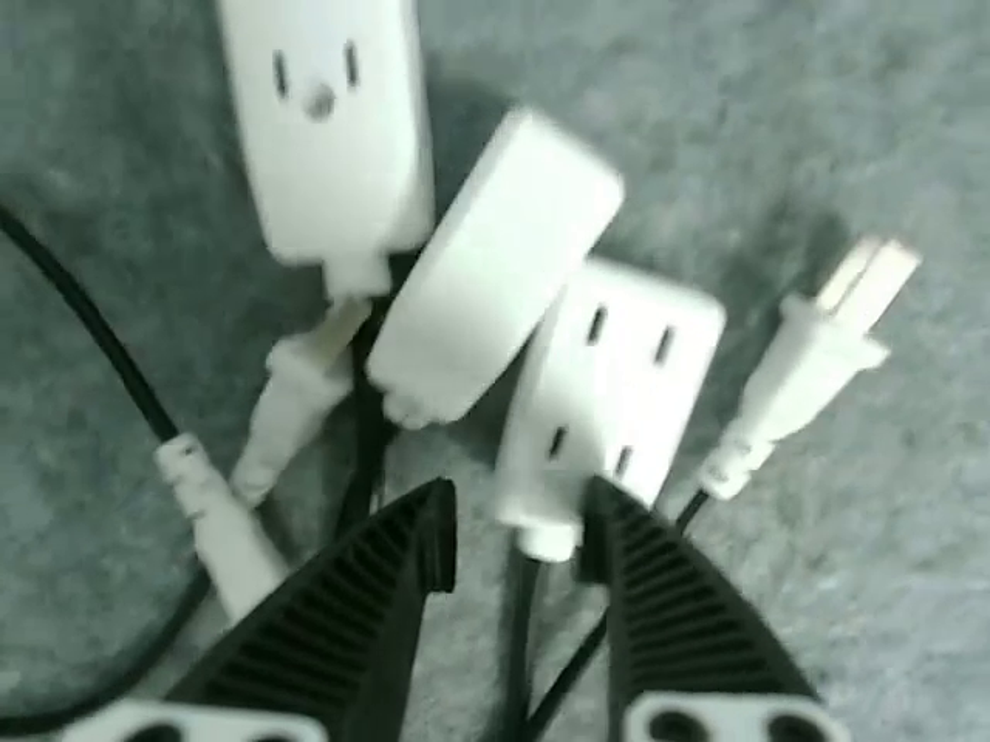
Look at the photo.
Suppose the image is mirrored top-to-bottom; is the white outlet block at (542, 197) then positioned higher in it than the slim white plug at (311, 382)?
No
Does a leftward nudge carry the slim white plug toward the centre or away from the centre of the image?
Away from the centre
After turning the image a quarter turn clockwise, would the white outlet block at (542, 197) sit above or below the slim white plug?
Below
Measuring in pixels up from the bottom edge of the photo, is the white outlet block at (542, 197) at a lesser height than the slim white plug?
No
